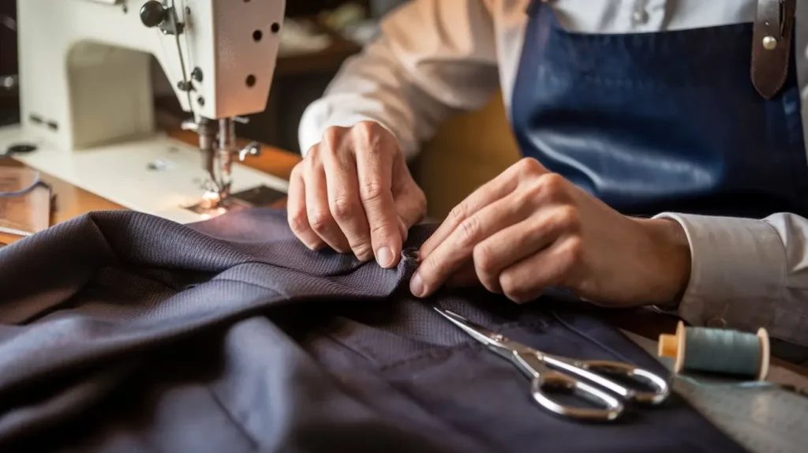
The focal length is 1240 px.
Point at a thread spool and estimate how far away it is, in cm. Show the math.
Location: (717, 351)
Opposite edges: (660, 345), (768, 357)
Apparent size = sqrt((768 - 660)^2 + (357 - 345)^2) = 109 px
Physical size ≈ 6.0 cm
Depth = focal length * physical size / apparent size = 1240 * 6.0 / 109 = 68.3 cm
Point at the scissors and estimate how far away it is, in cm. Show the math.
Location: (567, 381)
Opposite edges: (435, 308), (658, 404)
Apparent size = sqrt((658 - 435)^2 + (404 - 308)^2) = 243 px
Physical size ≈ 13.0 cm
Depth = focal length * physical size / apparent size = 1240 * 13.0 / 243 = 66.3 cm
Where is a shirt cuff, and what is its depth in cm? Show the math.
Location: (731, 271)
Opposite edges: (716, 217), (748, 330)
Apparent size = sqrt((748 - 716)^2 + (330 - 217)^2) = 117 px
Physical size ≈ 7.5 cm
Depth = focal length * physical size / apparent size = 1240 * 7.5 / 117 = 79.5 cm
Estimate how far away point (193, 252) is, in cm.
74.9
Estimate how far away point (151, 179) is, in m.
1.034
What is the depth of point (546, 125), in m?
1.002
